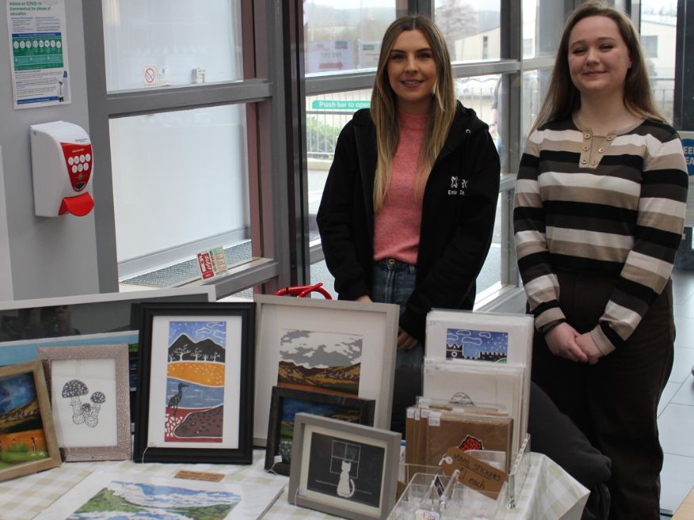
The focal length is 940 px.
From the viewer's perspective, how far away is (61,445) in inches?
75.0

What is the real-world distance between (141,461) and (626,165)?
1460 mm

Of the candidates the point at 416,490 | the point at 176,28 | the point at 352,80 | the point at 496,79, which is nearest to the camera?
the point at 416,490

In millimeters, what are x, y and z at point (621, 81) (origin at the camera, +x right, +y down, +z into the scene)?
(736, -478, 2565)

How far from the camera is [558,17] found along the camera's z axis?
4535 mm

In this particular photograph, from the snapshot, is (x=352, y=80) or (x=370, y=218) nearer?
(x=370, y=218)

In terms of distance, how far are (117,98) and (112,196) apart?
11.4 inches

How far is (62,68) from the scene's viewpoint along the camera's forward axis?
8.17 feet

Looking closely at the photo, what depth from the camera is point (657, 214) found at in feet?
8.12

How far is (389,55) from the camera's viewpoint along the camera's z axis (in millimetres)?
2584

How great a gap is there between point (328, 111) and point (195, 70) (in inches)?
28.1

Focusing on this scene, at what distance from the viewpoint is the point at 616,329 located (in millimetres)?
2509

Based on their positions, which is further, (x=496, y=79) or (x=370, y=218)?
(x=496, y=79)

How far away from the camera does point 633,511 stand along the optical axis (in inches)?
112

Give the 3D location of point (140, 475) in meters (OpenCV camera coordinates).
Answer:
(-0.41, 0.42, 1.84)

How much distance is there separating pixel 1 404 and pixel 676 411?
2565mm

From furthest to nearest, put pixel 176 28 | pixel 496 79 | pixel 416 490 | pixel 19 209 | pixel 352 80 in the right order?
pixel 496 79 → pixel 352 80 → pixel 176 28 → pixel 19 209 → pixel 416 490

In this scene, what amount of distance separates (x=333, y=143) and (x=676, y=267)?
136 cm

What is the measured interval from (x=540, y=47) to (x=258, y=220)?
2.16m

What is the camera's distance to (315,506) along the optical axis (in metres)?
1.70

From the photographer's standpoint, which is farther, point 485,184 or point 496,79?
point 496,79

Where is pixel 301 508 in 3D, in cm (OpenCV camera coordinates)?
(-8, 45, 171)

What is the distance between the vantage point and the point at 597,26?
2.54m
